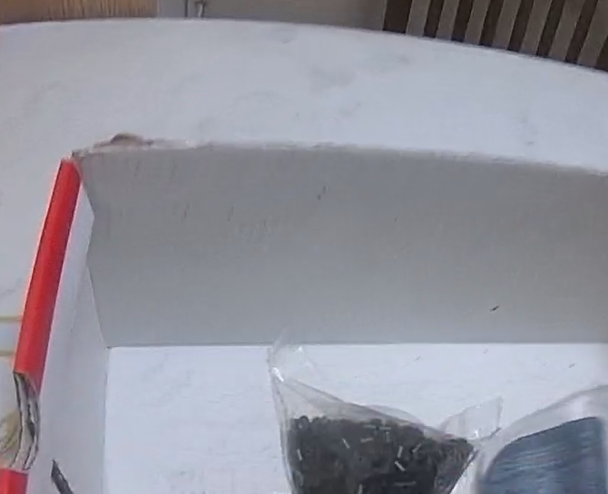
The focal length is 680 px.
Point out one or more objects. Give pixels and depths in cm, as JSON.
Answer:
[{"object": "bluish flat packet", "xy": [572, 490], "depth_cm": 21.8}]

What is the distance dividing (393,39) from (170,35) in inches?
7.02

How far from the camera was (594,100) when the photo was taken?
519 millimetres

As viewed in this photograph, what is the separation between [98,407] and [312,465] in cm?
14.0

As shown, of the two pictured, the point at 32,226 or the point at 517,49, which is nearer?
the point at 32,226

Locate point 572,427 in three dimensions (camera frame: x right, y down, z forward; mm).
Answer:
(101, 66, 234)

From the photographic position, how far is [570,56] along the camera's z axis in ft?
3.648

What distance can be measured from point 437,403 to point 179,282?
0.125 meters

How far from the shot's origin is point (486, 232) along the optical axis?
0.891 feet

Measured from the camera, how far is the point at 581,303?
304 mm

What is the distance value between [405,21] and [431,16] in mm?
55

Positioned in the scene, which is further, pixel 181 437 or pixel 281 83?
pixel 281 83

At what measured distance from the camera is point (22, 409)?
165 millimetres

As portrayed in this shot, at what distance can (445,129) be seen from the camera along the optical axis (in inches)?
17.90

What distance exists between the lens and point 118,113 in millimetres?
431

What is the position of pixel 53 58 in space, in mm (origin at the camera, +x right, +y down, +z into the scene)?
(-190, -147, 478)

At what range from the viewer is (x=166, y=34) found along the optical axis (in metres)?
0.512

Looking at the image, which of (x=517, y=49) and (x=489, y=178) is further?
(x=517, y=49)
